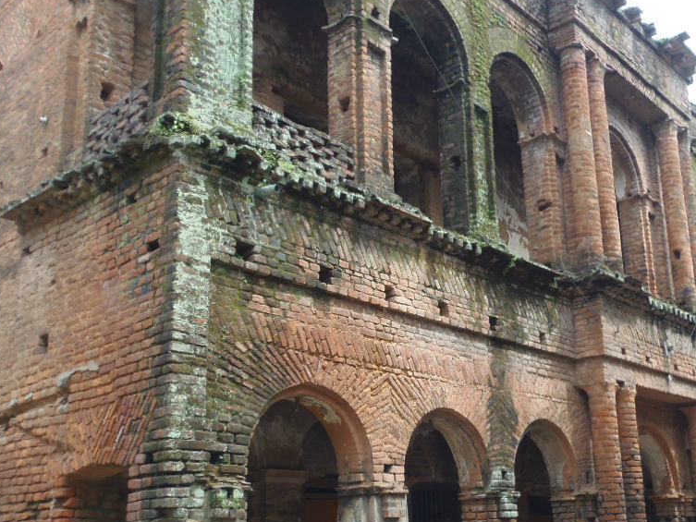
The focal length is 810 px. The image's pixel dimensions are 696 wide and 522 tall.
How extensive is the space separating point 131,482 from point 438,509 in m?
6.60

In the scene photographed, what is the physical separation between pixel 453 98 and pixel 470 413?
15.1 feet

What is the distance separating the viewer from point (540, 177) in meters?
12.6

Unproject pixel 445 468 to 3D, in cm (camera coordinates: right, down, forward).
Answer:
(147, 317, 1209)

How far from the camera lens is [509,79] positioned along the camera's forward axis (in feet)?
42.3

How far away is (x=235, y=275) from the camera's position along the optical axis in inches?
291

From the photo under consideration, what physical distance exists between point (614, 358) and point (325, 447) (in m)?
4.36

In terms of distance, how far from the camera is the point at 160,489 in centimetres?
643

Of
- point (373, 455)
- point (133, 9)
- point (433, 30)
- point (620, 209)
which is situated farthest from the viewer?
point (620, 209)

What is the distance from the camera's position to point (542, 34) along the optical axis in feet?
43.5

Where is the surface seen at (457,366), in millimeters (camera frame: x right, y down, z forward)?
(1314, 1257, 9556)

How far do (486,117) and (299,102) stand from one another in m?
2.74

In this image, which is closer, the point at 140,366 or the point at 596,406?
the point at 140,366

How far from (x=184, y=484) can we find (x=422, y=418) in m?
3.34

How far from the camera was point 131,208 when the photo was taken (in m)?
7.67

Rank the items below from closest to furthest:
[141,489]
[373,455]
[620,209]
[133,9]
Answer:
[141,489] → [373,455] → [133,9] → [620,209]

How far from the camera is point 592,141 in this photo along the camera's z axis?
1273cm

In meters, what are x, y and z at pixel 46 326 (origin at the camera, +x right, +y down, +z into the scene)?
(-2.98, 0.67, 8.41)

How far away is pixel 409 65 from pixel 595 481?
7.41m

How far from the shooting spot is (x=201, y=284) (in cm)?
705

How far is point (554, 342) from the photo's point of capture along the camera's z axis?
11207mm

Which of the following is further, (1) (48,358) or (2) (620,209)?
(2) (620,209)

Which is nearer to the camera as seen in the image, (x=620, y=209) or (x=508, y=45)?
(x=508, y=45)
